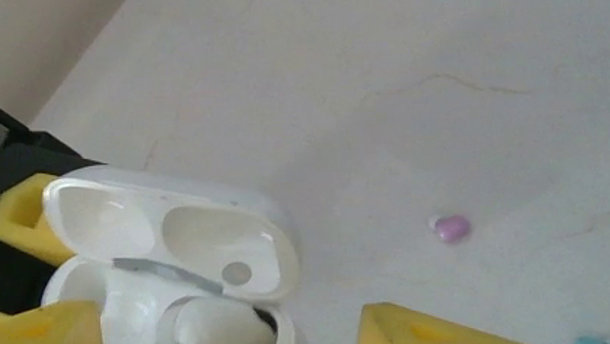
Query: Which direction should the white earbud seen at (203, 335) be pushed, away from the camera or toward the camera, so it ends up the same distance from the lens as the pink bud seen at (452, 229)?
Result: Away from the camera.
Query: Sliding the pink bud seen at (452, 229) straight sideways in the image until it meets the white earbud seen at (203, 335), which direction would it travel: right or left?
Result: Left.
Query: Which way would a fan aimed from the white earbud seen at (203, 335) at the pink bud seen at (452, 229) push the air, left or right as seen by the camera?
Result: Right.
